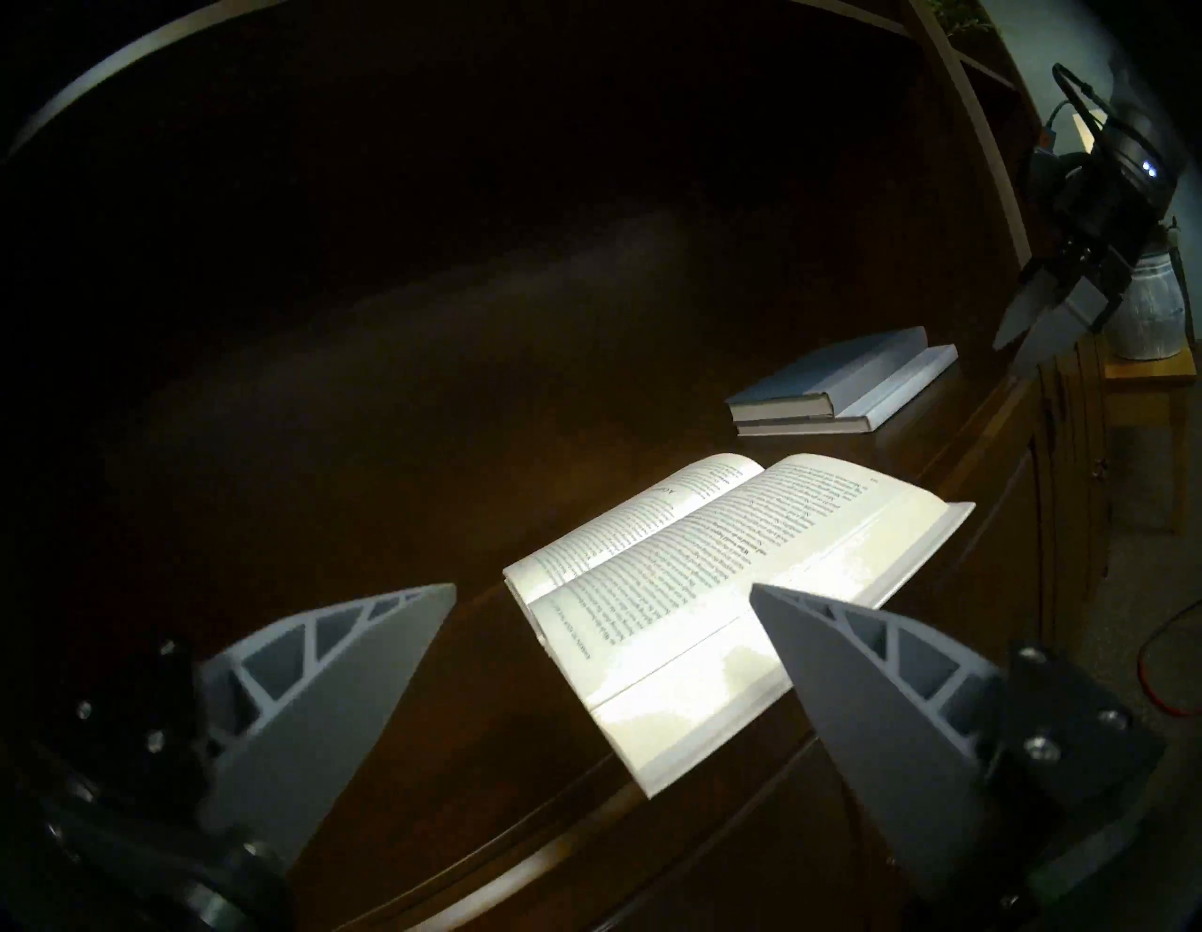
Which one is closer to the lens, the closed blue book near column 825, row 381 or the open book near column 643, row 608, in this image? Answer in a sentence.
The open book is the nearer one.

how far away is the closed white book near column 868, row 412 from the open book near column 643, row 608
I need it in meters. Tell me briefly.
Close to 0.347 meters.

